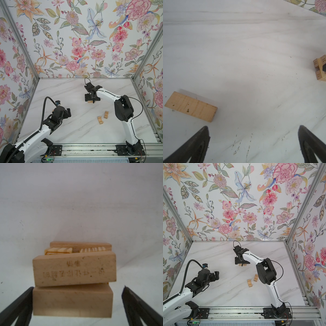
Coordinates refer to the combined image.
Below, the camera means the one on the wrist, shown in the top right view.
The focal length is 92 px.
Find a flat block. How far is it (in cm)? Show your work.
Location: (191, 106)
Opposite edges: (169, 98), (214, 115)
Size in the image = sqrt((214 - 169)**2 + (115 - 98)**2) = 48 px
True size ~ 7.6 cm
Distance = focal length * true size / size in the image = 92 * 7.6 / 48 = 14.6 cm
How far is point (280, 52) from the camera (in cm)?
27.5
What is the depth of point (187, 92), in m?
0.172
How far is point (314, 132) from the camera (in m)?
0.208
